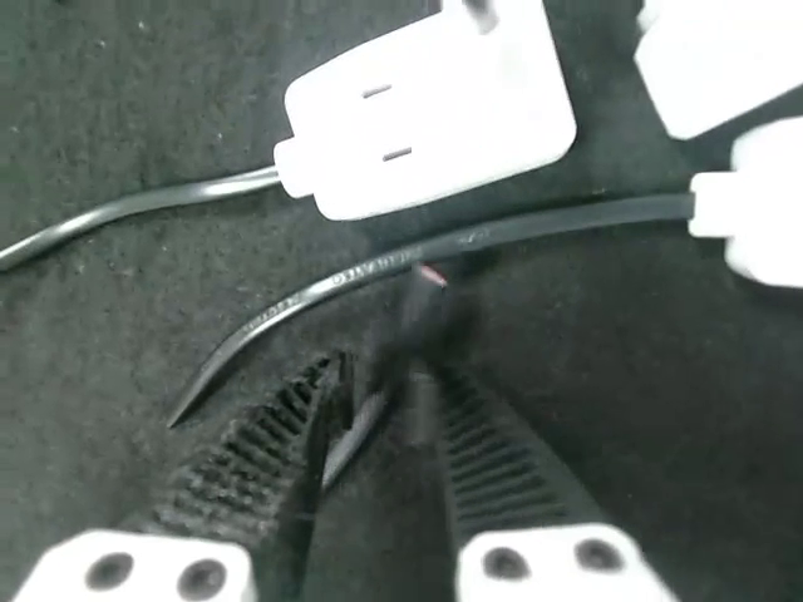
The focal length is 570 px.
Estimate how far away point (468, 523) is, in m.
0.084
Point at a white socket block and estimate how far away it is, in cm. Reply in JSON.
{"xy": [425, 113], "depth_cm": 9.7}
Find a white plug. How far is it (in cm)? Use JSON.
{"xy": [752, 226], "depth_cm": 9.5}
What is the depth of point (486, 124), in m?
0.095
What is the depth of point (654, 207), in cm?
10.7
